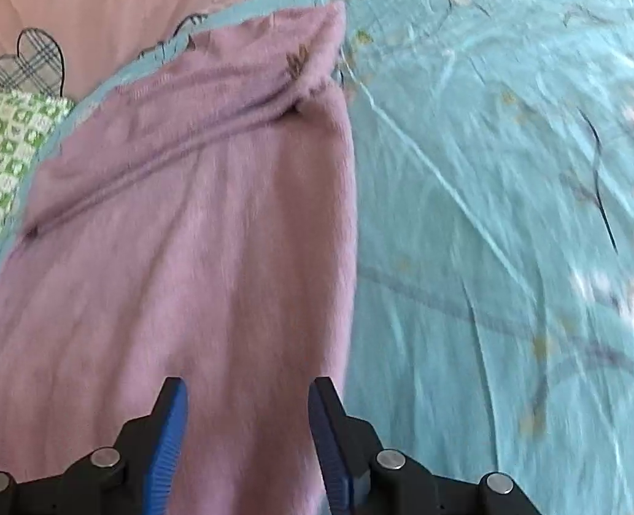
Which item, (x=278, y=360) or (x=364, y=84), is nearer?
(x=278, y=360)

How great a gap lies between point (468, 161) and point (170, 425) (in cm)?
17.9

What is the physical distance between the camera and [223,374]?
0.17 metres

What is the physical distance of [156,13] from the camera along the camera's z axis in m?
0.51

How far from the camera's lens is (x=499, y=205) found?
15.7 cm

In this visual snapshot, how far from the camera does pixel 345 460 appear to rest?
0.08 m

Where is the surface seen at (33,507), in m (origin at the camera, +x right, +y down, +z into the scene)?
(-0.058, 0.053, 0.050)

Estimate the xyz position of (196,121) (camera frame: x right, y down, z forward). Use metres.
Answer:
(-0.108, -0.130, 0.327)

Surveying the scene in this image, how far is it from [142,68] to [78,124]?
0.499 ft

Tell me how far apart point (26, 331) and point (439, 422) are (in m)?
0.32

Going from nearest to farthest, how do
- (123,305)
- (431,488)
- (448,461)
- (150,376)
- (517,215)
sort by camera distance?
(431,488)
(448,461)
(517,215)
(150,376)
(123,305)

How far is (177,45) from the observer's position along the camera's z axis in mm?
503

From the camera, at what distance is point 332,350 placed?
0.490ft

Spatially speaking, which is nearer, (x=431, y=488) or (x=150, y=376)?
(x=431, y=488)

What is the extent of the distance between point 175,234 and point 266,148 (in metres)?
0.10

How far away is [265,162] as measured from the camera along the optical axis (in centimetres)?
27.8

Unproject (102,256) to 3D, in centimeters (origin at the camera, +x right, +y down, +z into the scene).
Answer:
(-18.3, -0.4, 28.9)

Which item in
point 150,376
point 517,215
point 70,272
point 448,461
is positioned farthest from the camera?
point 70,272

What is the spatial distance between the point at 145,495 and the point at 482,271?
13.9cm

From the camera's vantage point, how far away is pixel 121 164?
34.8cm

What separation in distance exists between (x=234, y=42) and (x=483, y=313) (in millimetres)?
428

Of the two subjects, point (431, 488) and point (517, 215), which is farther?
point (517, 215)

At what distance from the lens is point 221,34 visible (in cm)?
42.6
